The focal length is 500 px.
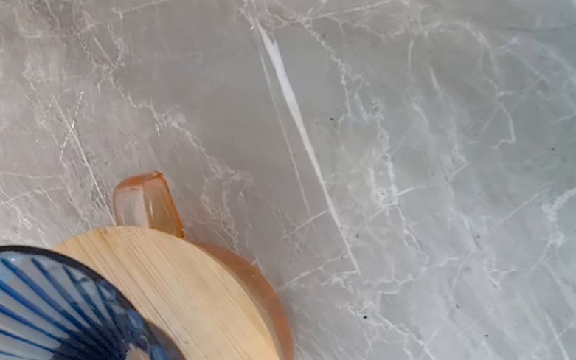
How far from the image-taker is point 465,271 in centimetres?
25.2

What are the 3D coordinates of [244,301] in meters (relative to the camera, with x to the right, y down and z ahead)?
(-0.015, 0.037, 0.159)

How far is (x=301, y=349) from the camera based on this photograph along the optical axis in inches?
9.85

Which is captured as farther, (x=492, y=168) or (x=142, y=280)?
(x=492, y=168)

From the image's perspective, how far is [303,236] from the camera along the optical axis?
0.262 m

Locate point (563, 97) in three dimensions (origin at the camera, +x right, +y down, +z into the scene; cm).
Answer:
(11.6, -3.1, 26.4)

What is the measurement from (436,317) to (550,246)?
5.4cm

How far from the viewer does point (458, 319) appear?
0.248m

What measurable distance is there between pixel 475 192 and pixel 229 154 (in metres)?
0.118

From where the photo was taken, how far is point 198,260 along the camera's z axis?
0.163 m

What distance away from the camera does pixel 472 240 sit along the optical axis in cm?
25.5

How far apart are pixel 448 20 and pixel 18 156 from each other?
245 mm

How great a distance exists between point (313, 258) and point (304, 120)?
67 millimetres

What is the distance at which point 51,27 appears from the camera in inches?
11.86

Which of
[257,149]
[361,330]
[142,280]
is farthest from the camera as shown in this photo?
[257,149]

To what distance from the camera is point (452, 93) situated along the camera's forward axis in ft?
0.883

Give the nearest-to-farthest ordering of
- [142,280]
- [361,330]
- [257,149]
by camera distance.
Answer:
1. [142,280]
2. [361,330]
3. [257,149]

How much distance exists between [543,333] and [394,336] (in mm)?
60

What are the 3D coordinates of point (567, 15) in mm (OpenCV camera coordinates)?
(118, -65, 272)

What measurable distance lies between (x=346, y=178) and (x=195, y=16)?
0.120 metres

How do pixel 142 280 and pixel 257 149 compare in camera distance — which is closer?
pixel 142 280

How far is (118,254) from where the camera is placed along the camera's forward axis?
0.546 feet
